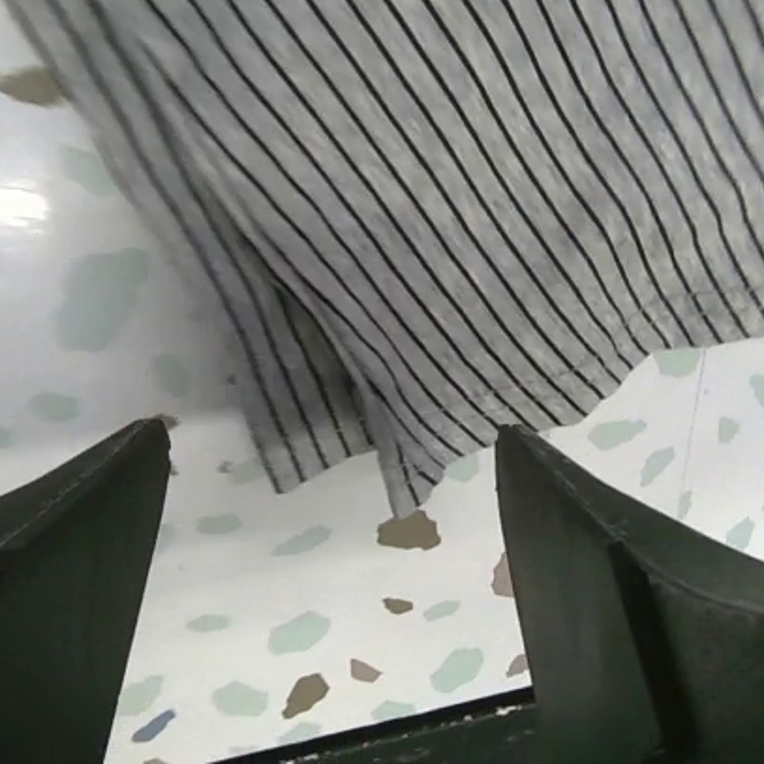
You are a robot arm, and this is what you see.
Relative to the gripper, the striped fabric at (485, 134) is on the right.
